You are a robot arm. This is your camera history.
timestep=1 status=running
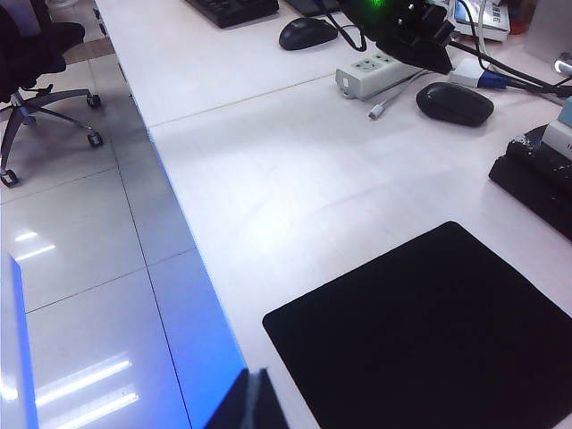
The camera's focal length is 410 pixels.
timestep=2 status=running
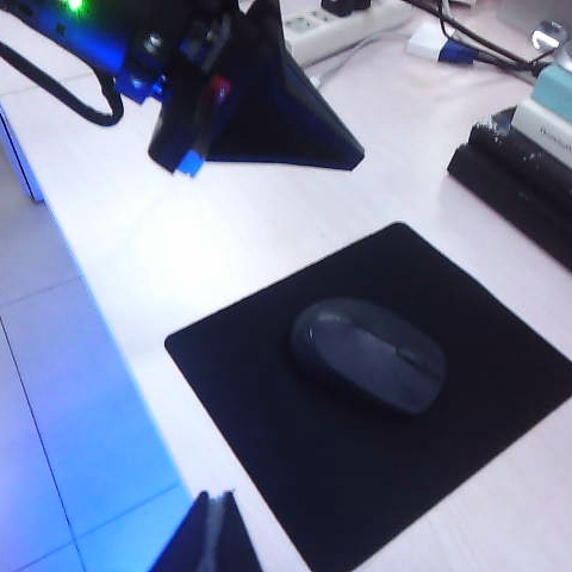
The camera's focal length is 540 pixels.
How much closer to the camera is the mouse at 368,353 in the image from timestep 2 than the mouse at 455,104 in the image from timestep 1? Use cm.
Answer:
19.7
